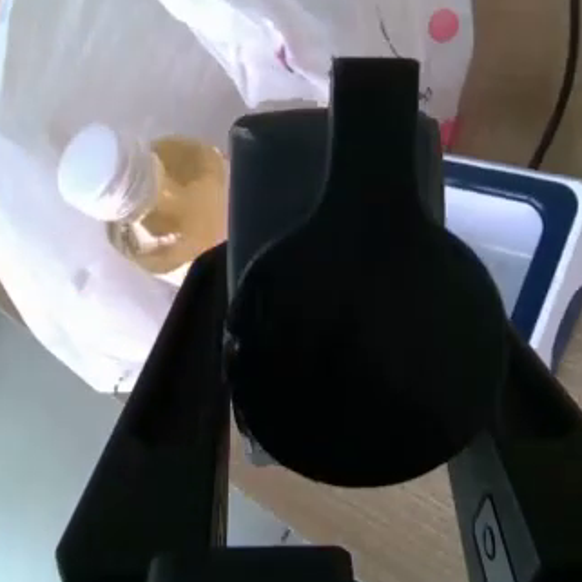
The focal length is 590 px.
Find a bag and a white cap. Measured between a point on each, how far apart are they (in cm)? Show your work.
Bag: at (89, 55), depth ≈ 39.7 cm
White cap: at (106, 182), depth ≈ 23.3 cm
Gap across the image ≈ 13.0 cm
Depth gap = 39.7 - 23.3 = 16.4 cm
Total distance = √(gap across the image² + depth gap²) = √(13.0² + 16.4²) = 20.9 cm
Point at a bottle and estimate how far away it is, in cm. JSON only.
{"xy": [142, 185], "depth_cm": 23.6}
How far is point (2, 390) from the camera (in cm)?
167.6
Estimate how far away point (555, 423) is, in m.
0.084
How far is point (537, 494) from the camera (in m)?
0.072
